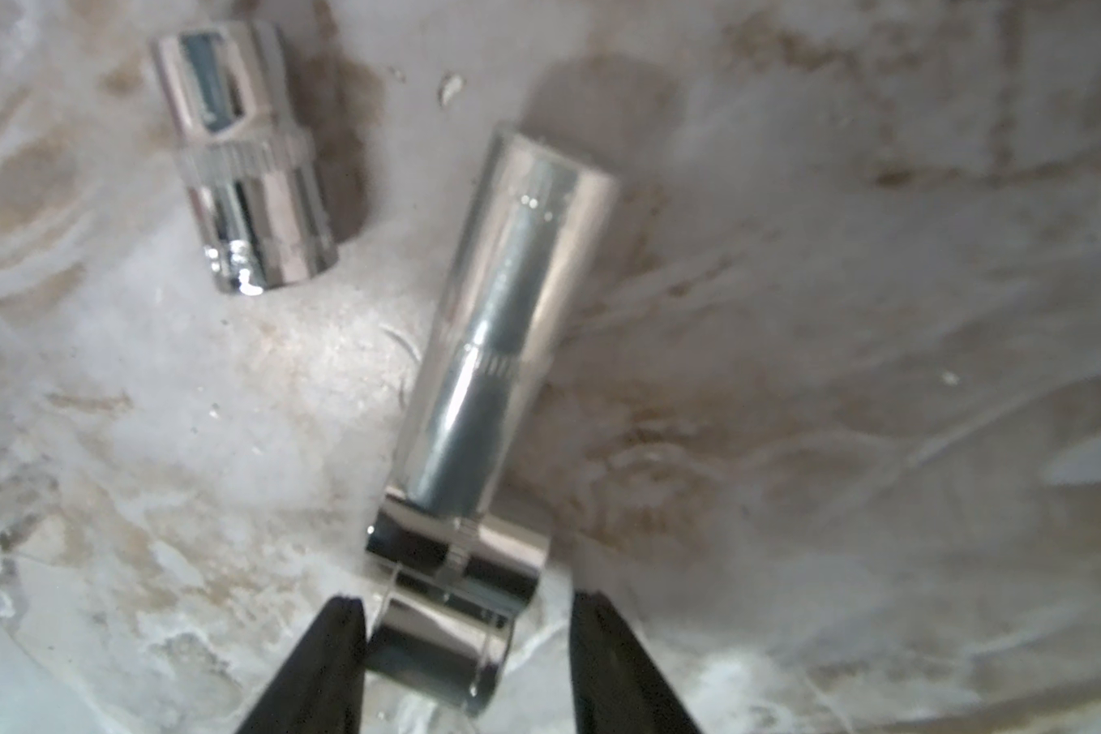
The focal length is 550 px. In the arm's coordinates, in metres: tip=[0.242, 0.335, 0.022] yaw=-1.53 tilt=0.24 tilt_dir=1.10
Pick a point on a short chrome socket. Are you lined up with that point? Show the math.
Short chrome socket: pixel (437, 646)
Spot straight below the gripper: (473, 624)
Error right in the picture: about -0.004 m
Error up in the picture: about 0.008 m (as if seen from straight overhead; perspective puts the point's pixel below the landing spot)
Picture right, in the arm's axes = (cos(yaw), sin(yaw)) = (cos(-1.53), sin(-1.53)) = (0.041, -0.999)
Picture up, in the arm's axes = (-sin(yaw), cos(yaw)) = (0.999, 0.041)
Move = error right * picture right + error up * picture up = -0.004 * (0.041, -0.999) + 0.008 * (0.999, 0.041) = (0.008, 0.004) m
Goal = tip + move = (0.242, 0.335) + (0.008, 0.004) = (0.250, 0.339) m
Distance to move = sqrt(0.008^2 + 0.004^2) = 0.009 m
Lined up (within 0.02 m)? 0.009 < 0.02, so yes
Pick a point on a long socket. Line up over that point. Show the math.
Long socket: pixel (503, 326)
Spot straight below the gripper: (473, 624)
Error right in the picture: about 0.005 m
Error up in the picture: about 0.055 m
Picture right, in the arm's axes = (cos(yaw), sin(yaw)) = (cos(-1.53), sin(-1.53)) = (0.041, -0.999)
Picture up, in the arm's axes = (-sin(yaw), cos(yaw)) = (0.999, 0.041)
Move = error right * picture right + error up * picture up = 0.005 * (0.041, -0.999) + 0.055 * (0.999, 0.041) = (0.055, -0.003) m
Goal = tip + move = (0.242, 0.335) + (0.055, -0.003) = (0.297, 0.332) m
Distance to move = sqrt(0.055^2 + (-0.003)^2) = 0.055 m
Already lined up (within 0.02 m)? 0.055 >= 0.02, so no
